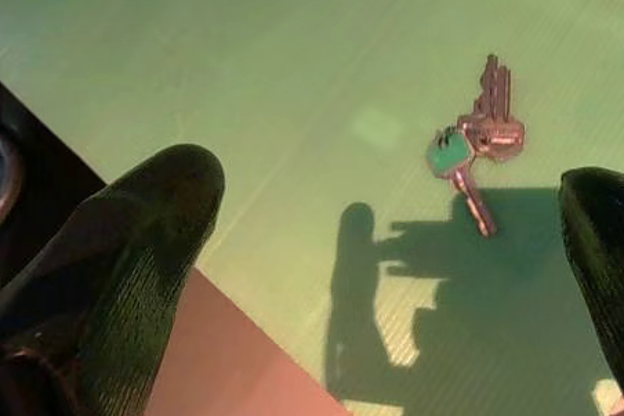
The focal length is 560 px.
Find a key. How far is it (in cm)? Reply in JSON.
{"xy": [449, 155], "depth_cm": 23.0}
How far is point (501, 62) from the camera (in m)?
0.24
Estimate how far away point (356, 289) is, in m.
0.22
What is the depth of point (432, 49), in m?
0.26
